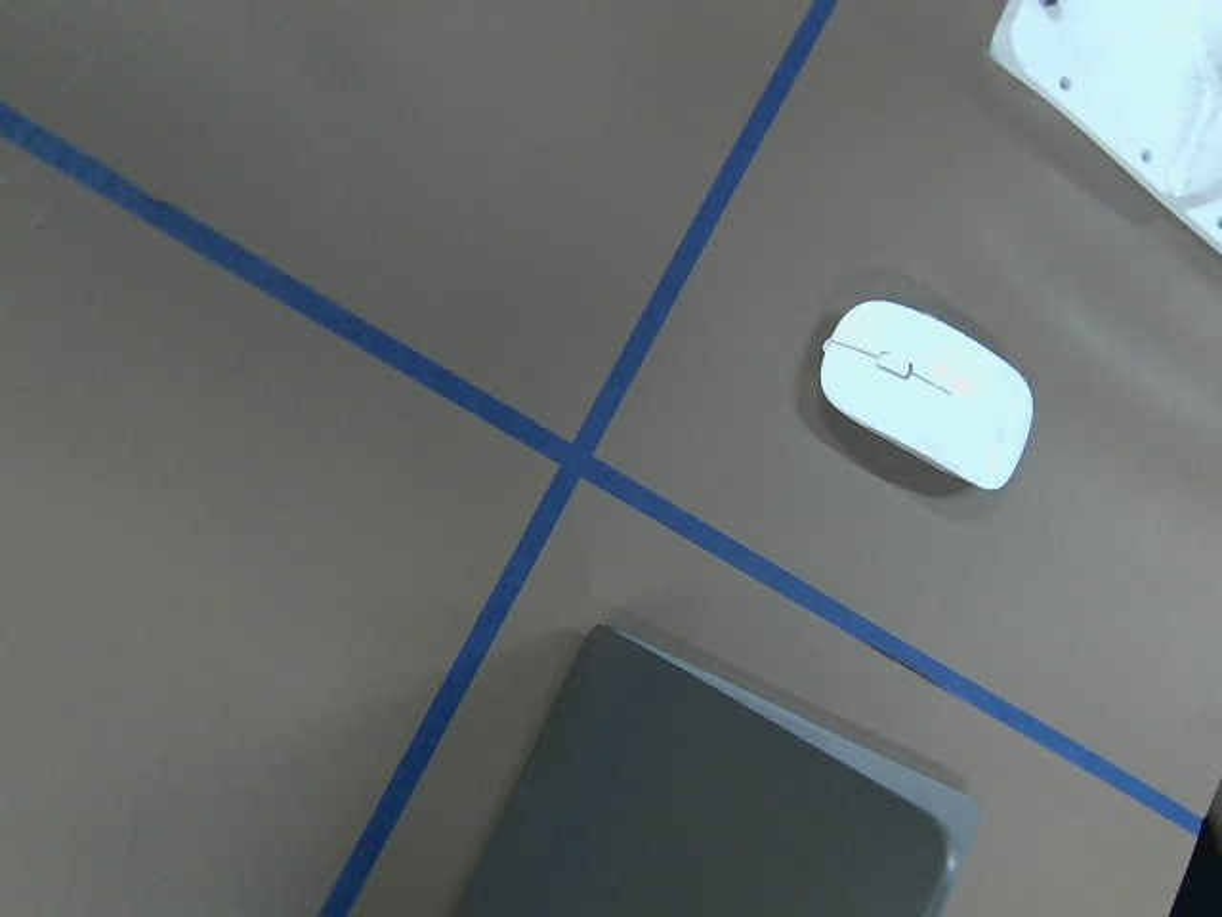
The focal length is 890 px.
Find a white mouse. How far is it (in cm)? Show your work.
Location: (909, 377)
Edges: (899, 443), (960, 333)
Size in pixels = √((960 - 899)² + (443 - 333)²) = 126 px
Physical size ≈ 5.8 cm
Depth = focal length × physical size / size in pixels = 890 × 5.8 / 126 = 41.0 cm
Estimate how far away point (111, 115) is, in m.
0.310
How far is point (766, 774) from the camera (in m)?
0.220
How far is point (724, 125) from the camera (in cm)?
38.4
